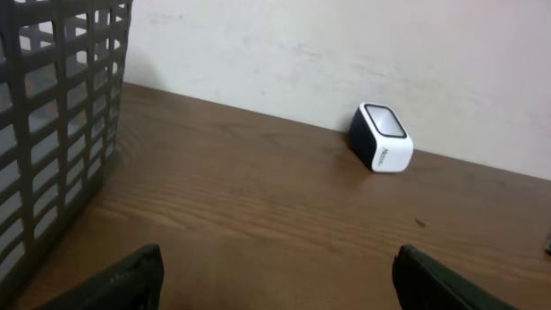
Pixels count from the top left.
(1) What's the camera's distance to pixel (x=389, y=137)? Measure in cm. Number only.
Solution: 51.5
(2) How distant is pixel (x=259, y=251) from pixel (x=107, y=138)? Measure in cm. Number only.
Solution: 19.8
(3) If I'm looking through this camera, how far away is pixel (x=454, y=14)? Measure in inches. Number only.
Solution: 21.0
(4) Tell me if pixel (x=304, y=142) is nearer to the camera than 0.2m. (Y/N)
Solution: N
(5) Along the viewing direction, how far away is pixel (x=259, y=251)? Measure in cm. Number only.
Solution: 31.1
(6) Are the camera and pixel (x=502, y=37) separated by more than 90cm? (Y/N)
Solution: N
